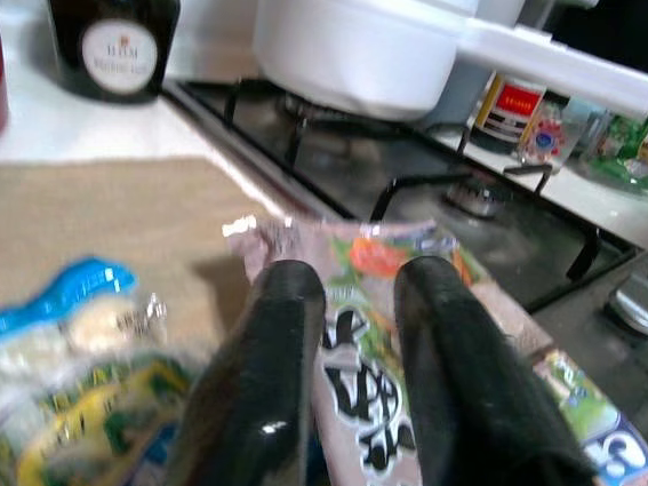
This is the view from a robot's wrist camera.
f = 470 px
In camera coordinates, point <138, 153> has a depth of 32.6 centimetres.
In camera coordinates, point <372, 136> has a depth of 45.0 centimetres.
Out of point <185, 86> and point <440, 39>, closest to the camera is point <440, 39>.
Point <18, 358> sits 13.4 centimetres from the camera.
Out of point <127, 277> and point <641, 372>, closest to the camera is point <127, 277>.
